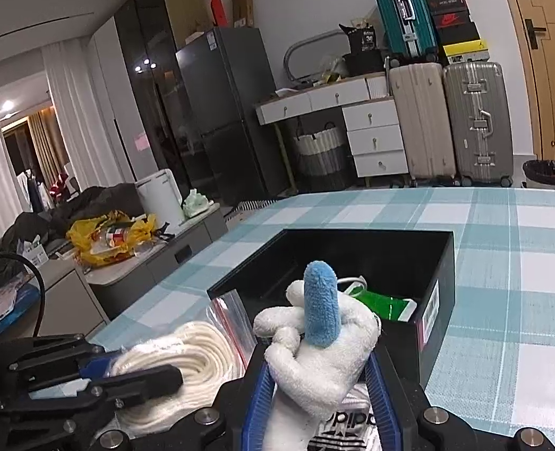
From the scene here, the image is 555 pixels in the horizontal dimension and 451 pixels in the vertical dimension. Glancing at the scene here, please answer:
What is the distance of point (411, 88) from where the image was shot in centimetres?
163.7

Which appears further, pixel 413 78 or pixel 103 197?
pixel 103 197

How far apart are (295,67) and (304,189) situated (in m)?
0.99

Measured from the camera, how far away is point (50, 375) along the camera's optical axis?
0.15 meters

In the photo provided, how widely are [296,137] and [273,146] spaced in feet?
0.98

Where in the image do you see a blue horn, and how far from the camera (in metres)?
[321,305], 0.105 metres

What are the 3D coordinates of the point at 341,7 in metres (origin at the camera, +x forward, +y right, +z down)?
(1.984, 0.394, -1.629)

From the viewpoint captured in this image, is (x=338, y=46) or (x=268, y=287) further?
(x=338, y=46)

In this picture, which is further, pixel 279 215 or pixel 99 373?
pixel 279 215

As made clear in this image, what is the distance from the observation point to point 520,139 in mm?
1744

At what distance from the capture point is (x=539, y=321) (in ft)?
0.65

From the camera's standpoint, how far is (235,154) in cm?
252.0

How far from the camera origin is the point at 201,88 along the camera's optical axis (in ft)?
7.90

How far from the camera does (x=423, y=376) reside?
0.585 feet

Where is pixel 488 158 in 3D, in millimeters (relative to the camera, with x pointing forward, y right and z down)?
(1524, 1150, -423)

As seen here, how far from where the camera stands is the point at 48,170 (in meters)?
3.48

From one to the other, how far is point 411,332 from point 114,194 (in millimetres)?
2122

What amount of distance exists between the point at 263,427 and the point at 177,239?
1.10 m
